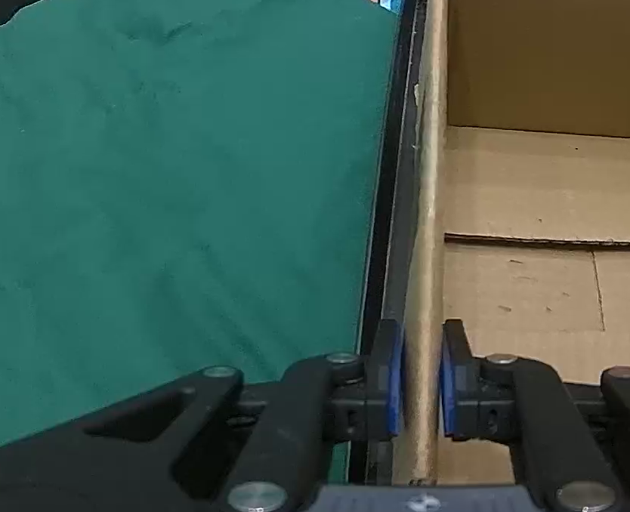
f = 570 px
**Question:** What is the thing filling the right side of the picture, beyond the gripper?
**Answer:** An open cardboard box

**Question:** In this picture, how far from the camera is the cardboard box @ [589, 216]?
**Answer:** 21.7 cm.

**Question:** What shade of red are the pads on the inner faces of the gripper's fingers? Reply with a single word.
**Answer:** Blue

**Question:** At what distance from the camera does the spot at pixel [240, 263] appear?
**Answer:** 25.4 cm.

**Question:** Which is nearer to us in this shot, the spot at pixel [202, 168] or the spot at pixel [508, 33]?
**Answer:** The spot at pixel [508, 33].

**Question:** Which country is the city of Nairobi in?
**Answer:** Nairobi is in Kenya.

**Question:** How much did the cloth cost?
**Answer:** The photo can't show that

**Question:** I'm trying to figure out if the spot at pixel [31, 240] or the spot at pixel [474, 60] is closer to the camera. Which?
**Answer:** The spot at pixel [474, 60].

